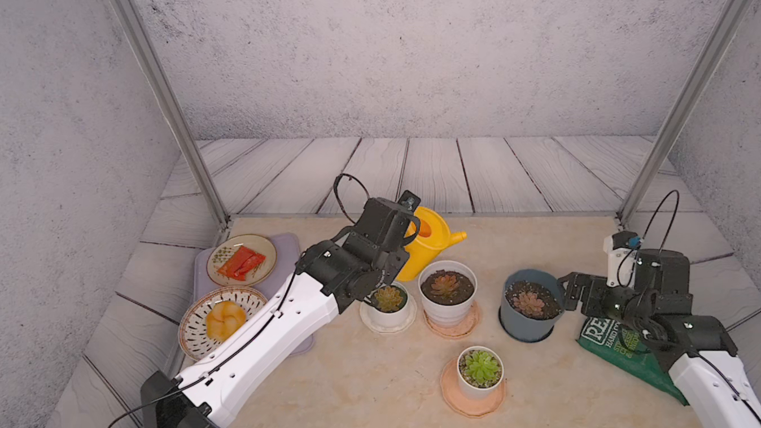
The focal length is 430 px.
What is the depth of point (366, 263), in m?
0.536
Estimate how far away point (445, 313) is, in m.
0.939
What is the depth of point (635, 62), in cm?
93.9
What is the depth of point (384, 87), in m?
0.979
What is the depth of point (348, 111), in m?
1.026
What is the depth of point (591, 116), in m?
1.030
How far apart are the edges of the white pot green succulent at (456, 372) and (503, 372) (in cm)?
9.3
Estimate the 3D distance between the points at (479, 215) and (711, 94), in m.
0.604
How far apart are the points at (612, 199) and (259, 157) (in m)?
0.995
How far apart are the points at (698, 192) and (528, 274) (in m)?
0.437
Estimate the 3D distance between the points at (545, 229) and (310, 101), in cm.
71.9
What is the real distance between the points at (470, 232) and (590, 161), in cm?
36.6
